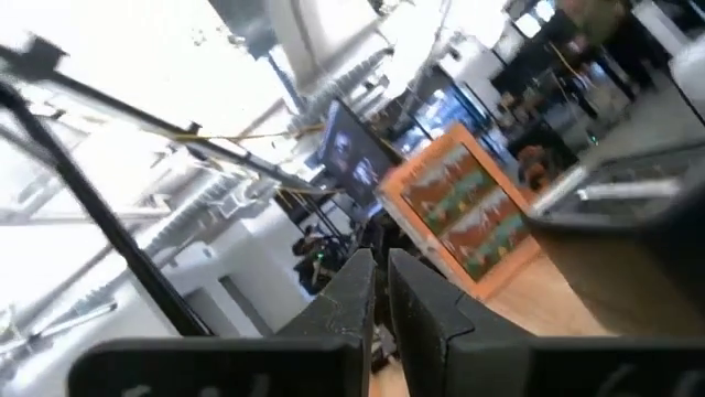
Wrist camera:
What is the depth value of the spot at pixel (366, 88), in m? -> 5.123 m
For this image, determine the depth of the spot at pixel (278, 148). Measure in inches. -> 195.7 in
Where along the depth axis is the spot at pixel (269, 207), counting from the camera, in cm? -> 566.9 cm
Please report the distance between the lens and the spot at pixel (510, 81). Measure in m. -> 4.698 m
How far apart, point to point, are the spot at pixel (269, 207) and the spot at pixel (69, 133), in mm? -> 3068 mm
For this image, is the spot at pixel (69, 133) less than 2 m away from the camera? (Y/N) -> N
